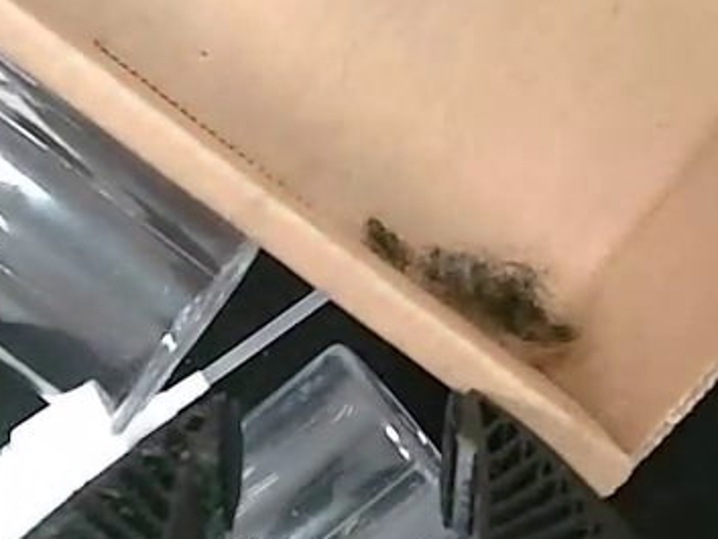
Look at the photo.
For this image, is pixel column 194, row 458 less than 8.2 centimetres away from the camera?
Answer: no
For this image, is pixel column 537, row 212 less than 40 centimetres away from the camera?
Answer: yes
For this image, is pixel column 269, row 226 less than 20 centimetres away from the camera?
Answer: yes
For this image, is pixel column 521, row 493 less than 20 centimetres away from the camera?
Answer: yes
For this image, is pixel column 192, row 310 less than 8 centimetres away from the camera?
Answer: no
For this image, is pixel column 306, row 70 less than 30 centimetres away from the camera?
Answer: yes
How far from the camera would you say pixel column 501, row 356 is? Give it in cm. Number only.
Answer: 12.7
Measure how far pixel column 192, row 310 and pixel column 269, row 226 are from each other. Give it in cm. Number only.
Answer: 4.4
